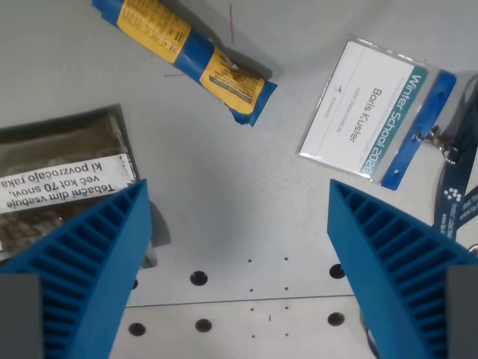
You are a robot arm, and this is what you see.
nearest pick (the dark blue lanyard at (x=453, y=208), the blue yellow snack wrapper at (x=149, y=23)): the blue yellow snack wrapper
